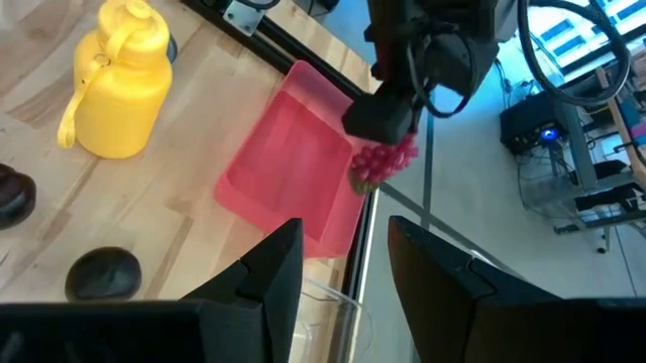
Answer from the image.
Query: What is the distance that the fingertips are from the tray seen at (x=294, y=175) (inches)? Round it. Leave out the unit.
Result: 16
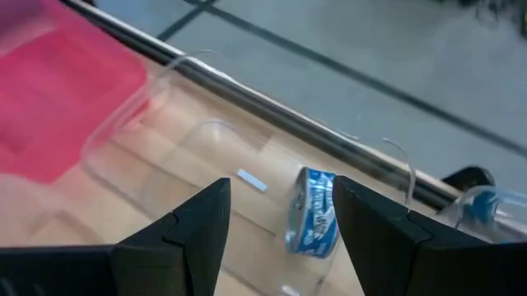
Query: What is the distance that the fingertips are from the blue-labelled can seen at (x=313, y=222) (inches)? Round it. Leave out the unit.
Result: 5
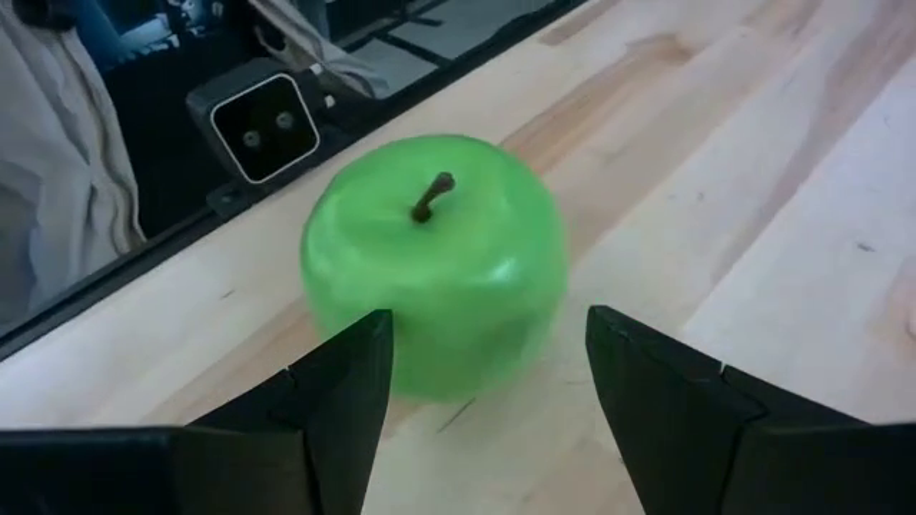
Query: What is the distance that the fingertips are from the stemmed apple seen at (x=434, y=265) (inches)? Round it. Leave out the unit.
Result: 1
